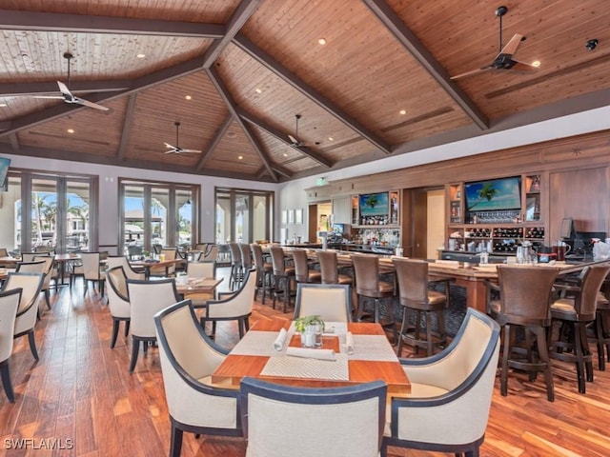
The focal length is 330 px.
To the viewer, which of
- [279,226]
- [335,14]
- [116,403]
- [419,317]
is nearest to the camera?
[116,403]

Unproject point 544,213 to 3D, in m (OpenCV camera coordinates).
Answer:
(4.04, -0.25, 5.52)

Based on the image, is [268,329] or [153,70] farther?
[153,70]

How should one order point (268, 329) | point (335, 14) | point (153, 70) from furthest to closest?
point (153, 70) → point (335, 14) → point (268, 329)

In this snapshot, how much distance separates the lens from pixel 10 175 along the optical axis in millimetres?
8500

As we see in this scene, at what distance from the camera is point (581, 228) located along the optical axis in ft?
16.7

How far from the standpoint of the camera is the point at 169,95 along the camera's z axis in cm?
784

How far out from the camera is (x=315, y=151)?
1030cm

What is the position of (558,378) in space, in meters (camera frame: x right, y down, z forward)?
(2.49, 1.48, 3.23)

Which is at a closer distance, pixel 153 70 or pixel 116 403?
pixel 116 403

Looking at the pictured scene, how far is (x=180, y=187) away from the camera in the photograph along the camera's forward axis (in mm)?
11312

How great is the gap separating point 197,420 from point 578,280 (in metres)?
4.03

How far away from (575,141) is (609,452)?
4655 millimetres

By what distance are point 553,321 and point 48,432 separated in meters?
4.56

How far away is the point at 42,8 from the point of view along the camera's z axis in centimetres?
419

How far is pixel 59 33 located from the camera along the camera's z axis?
15.8 ft

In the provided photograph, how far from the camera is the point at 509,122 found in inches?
248

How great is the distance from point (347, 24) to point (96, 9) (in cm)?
357

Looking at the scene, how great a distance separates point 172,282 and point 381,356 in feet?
7.74

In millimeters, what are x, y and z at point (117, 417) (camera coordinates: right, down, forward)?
(-1444, 1459, 2527)

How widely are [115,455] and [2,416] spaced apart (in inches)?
47.5

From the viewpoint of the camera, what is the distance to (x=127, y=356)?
12.3ft

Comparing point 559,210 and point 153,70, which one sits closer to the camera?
point 559,210
